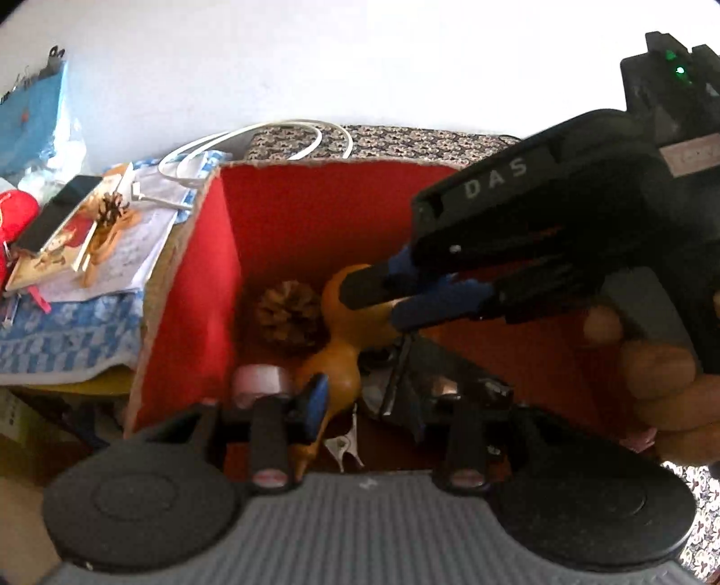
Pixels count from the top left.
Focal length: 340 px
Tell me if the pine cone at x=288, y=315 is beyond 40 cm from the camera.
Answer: No.
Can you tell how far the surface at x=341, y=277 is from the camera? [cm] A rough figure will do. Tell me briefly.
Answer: About 20 cm.
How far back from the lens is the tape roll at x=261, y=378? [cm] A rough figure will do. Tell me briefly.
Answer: Roughly 18 cm from the viewpoint.
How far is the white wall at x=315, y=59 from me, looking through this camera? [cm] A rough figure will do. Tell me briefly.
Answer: Somewhere near 44 cm.
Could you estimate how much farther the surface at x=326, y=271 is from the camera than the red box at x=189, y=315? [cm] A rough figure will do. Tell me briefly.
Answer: The gap is 12 cm.
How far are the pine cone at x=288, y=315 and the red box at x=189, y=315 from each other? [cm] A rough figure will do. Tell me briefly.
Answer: About 9 cm apart.
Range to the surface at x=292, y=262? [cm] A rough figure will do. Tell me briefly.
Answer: About 24 cm from the camera.
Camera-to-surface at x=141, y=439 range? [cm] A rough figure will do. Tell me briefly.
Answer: 6 cm, roughly.
